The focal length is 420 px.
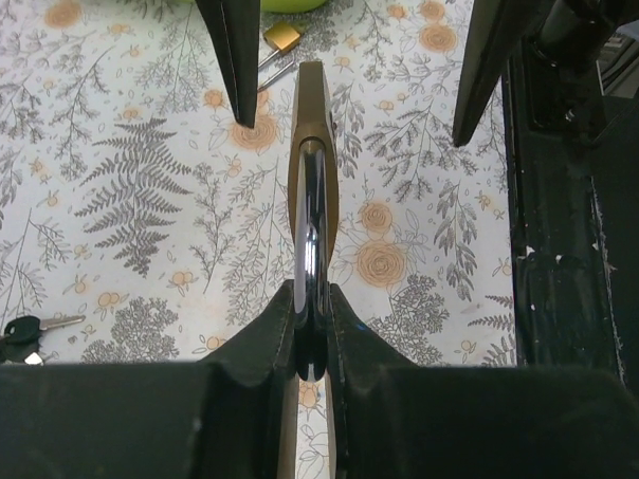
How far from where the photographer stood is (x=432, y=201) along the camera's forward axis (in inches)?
14.27

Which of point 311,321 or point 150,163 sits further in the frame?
point 150,163

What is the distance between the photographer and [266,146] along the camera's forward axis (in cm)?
38.2

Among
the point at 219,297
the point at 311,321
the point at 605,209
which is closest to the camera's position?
the point at 311,321

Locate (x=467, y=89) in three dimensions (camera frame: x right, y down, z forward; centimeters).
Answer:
(5.5, -5.6, 15.3)

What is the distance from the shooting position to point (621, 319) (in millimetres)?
324

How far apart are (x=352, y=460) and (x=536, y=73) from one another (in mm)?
451

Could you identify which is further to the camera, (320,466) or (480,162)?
(480,162)

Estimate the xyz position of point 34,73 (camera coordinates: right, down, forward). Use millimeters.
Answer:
(-289, -168, 414)

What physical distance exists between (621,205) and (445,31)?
24.4 centimetres

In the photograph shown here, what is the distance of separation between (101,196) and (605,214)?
17.39 inches

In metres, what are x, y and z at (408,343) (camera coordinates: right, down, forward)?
(0.068, 0.079, 0.317)

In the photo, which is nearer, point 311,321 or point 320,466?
point 311,321

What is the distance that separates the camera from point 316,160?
0.410 ft

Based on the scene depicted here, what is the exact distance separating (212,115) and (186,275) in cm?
15.9

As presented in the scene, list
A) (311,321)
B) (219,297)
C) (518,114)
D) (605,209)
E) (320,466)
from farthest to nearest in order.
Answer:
(518,114), (605,209), (219,297), (320,466), (311,321)

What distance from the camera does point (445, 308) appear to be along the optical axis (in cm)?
32.7

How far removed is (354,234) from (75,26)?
37.7 centimetres

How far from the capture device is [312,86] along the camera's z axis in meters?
0.145

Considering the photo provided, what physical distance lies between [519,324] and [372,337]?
10.97 inches

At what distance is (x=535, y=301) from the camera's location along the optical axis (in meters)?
0.333

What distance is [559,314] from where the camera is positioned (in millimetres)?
329

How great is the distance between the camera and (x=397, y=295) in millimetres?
331
